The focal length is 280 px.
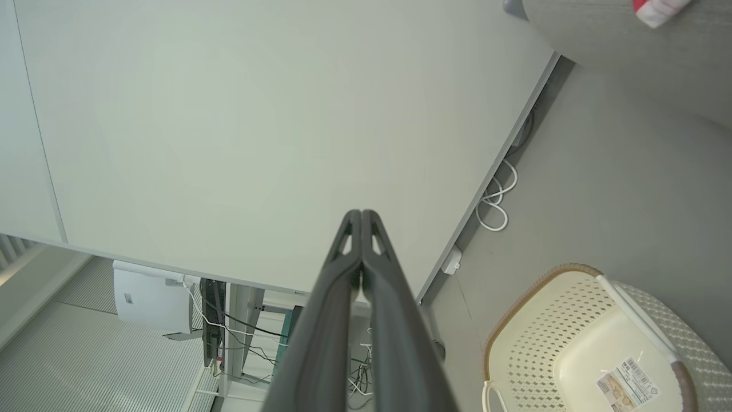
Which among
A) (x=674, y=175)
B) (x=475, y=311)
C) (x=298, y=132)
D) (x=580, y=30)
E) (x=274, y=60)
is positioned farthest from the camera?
(x=475, y=311)

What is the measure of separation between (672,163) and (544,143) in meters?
0.291

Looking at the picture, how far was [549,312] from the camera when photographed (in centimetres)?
45.9

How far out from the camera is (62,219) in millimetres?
796

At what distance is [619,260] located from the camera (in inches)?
18.19

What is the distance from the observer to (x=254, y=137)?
2.257 feet

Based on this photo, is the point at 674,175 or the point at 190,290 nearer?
the point at 674,175

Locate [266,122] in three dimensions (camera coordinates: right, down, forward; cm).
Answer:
(-23.4, -19.7, 67.0)

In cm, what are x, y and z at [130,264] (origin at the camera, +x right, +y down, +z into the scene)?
(-83.2, 21.6, 96.7)

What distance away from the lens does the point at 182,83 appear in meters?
0.617

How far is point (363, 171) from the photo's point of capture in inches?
29.42

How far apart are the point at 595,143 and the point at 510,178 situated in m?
0.239

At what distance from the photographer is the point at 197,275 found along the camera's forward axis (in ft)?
3.023

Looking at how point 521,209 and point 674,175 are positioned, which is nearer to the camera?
point 674,175

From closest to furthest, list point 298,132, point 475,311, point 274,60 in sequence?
1. point 274,60
2. point 298,132
3. point 475,311

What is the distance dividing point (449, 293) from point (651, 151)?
672mm

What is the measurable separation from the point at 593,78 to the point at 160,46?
936 millimetres

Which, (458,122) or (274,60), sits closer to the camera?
(274,60)

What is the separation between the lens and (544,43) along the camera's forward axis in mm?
602

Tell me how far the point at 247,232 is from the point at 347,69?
543mm

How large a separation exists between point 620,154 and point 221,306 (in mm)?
1371

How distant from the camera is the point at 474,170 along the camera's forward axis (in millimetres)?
758

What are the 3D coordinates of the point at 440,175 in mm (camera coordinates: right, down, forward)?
(208, -78, 761)
